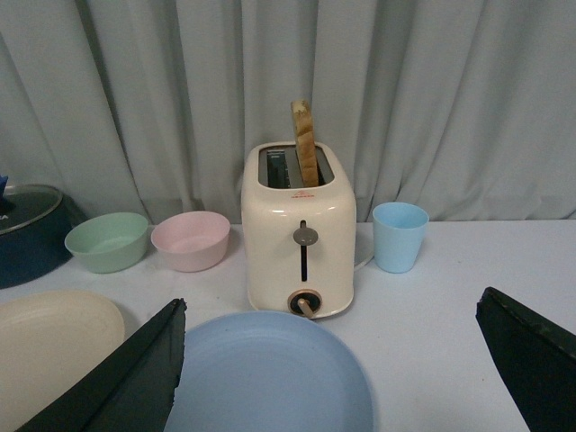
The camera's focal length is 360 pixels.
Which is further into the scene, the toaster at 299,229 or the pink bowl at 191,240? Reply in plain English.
Checking the toaster at 299,229 against the pink bowl at 191,240, the farther from the camera turns out to be the pink bowl.

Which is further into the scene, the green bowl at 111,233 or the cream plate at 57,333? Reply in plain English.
Checking the green bowl at 111,233 against the cream plate at 57,333, the farther from the camera turns out to be the green bowl.

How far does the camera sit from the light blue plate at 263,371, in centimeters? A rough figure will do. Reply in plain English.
The camera sees the light blue plate at 263,371 at a depth of 37 centimeters.

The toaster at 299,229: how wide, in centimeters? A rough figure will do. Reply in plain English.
From the image, the width of the toaster at 299,229 is estimated at 12 centimeters.

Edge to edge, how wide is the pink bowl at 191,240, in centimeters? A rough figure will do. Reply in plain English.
Width-wise, the pink bowl at 191,240 comes in at 11 centimeters.

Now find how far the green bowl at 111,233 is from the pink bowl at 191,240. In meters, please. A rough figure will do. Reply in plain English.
A string stretched from the pink bowl at 191,240 to the green bowl at 111,233 would measure 0.13 meters.

